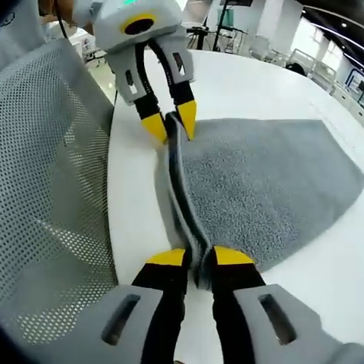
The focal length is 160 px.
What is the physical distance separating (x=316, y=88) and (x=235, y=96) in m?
0.82

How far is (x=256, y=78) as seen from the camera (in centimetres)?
38.6

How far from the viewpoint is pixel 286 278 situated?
109mm

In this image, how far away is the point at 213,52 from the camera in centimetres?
57.1

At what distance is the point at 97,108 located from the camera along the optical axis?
202mm

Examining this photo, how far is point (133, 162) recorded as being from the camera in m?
0.17

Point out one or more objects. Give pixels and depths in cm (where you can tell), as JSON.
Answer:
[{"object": "chair", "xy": [27, 189]}, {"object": "towel", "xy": [270, 182], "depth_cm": 15.9}, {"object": "bench", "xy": [133, 220], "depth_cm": 14.0}]

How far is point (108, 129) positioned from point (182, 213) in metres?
0.17

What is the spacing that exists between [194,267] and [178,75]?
179mm

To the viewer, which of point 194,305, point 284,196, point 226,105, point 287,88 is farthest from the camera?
point 287,88

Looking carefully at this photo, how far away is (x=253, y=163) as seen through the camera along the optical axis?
17.3 centimetres

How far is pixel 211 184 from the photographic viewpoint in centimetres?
15.7

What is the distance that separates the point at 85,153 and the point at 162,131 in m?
0.10

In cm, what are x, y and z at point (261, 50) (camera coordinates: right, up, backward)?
(155.7, 267.4, -212.1)

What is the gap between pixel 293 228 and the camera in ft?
0.43

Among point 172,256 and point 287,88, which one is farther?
point 287,88

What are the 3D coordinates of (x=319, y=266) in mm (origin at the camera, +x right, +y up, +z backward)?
(150, -98, -110)

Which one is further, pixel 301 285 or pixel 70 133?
pixel 70 133
